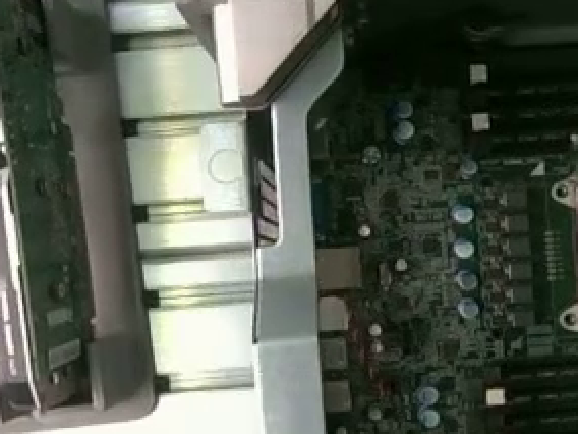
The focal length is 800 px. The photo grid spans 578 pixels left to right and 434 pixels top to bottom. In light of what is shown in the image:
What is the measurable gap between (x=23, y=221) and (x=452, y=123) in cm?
17.9

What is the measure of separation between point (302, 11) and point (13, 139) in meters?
0.141

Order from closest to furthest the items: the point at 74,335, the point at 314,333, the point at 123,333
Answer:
the point at 314,333 < the point at 74,335 < the point at 123,333

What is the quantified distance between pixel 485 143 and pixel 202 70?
0.135 meters

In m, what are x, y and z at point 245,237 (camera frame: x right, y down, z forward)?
(-0.019, 0.010, 0.375)

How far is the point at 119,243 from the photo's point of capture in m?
0.375

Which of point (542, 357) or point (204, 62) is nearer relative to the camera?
point (542, 357)

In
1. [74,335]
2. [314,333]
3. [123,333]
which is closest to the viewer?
[314,333]

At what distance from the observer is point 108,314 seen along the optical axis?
0.372 metres

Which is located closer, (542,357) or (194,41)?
(542,357)

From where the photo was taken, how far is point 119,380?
355 mm

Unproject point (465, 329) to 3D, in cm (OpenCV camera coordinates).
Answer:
(7.7, 4.9, 34.5)

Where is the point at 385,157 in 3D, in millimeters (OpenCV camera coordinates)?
(43, -26, 354)

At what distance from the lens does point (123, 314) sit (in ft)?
1.220

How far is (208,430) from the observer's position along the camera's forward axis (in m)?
0.368

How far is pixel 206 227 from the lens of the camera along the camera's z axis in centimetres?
37.7

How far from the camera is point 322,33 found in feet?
0.715

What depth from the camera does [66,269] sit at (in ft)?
1.102

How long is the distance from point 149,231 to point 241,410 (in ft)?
0.304

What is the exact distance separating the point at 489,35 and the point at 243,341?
172 millimetres

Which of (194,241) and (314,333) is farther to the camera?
(194,241)

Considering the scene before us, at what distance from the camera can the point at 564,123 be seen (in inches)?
13.56

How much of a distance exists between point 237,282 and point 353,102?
9.7 centimetres
